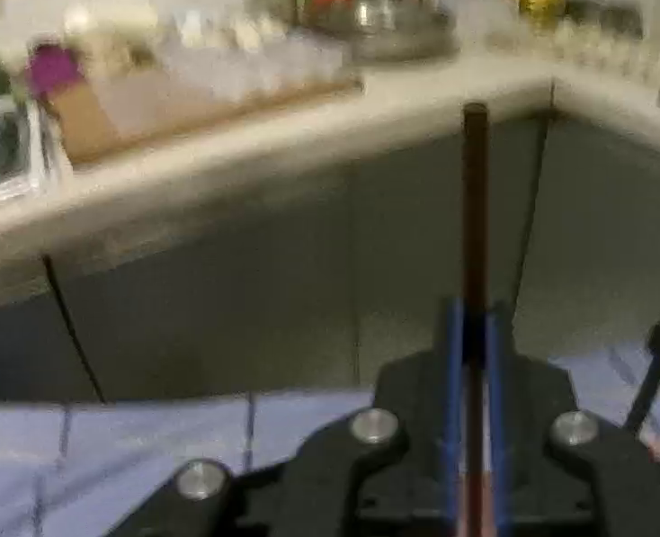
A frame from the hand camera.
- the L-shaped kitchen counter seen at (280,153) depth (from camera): 59.8 centimetres.
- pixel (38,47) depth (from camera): 74.1 centimetres.
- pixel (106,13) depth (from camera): 82.0 centimetres.
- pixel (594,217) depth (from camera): 80.1 centimetres.
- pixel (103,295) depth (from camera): 56.5 centimetres.
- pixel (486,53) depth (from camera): 86.7 centimetres.
